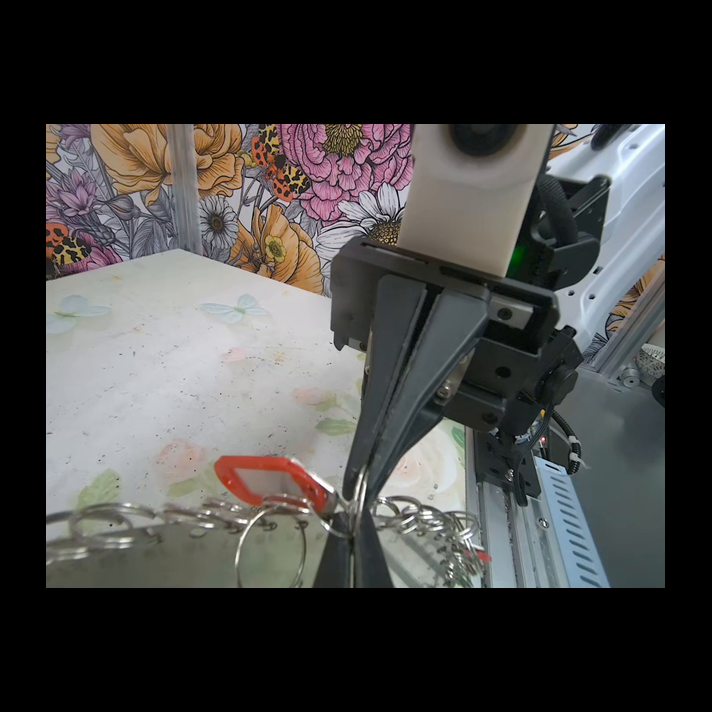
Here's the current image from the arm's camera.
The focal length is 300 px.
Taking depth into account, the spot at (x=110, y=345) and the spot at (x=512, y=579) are 0.528 m apart.
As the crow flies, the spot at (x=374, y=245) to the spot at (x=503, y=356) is 0.077 m.
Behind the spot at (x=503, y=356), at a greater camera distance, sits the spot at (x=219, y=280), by 0.498 m.
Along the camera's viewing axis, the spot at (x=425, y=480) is 0.327 m out.
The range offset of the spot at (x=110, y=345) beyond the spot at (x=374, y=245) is 0.258 m.
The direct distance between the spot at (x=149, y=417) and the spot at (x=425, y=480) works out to 0.304 m.
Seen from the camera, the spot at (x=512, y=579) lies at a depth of 0.264 m.
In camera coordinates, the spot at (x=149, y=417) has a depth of 0.321 m.
